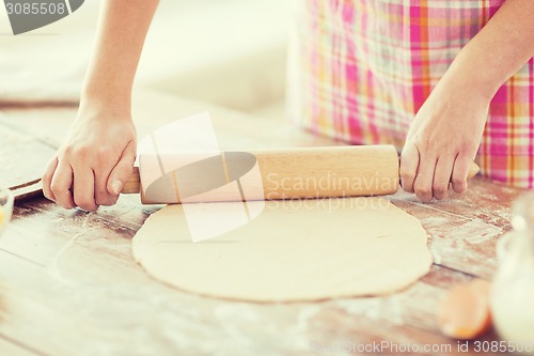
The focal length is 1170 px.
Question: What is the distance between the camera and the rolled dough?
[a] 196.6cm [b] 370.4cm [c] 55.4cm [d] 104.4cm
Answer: d

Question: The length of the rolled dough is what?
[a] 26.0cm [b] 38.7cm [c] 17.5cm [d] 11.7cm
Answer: a

